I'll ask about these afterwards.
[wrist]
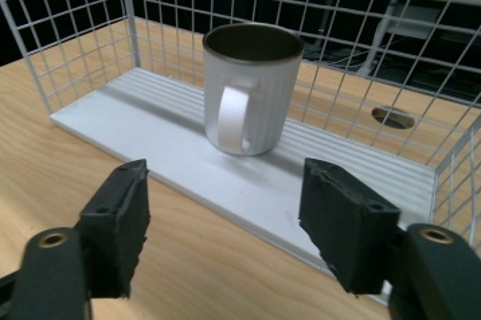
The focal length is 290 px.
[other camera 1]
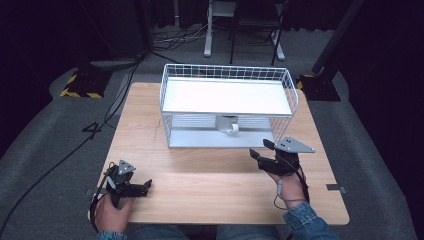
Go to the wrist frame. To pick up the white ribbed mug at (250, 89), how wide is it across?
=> 7.7cm.
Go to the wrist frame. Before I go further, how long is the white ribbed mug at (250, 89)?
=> 12.4cm.
